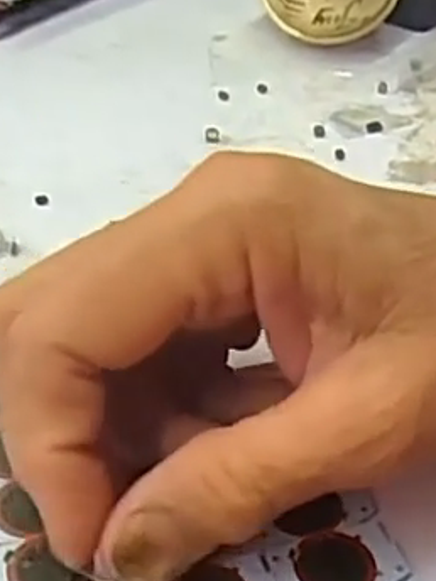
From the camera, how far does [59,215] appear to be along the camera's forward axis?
32.0cm

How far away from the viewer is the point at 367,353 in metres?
0.193

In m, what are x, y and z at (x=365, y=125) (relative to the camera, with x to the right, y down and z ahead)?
(0.056, -0.061, 0.379)

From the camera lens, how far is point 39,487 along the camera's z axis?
0.628 ft

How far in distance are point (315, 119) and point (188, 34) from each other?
8.4 centimetres

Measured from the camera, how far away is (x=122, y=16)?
440 millimetres

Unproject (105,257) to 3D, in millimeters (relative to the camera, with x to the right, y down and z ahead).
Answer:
(-22, -6, 196)

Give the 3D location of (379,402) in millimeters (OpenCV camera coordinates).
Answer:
(31, 22, 187)

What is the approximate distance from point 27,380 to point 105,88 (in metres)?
0.218

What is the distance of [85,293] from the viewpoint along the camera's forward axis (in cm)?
19.1

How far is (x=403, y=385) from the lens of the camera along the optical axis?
0.188 m

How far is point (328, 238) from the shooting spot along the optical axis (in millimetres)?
192

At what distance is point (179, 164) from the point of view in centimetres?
35.2

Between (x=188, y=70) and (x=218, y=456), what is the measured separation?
24.7 cm

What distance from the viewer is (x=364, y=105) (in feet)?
1.288
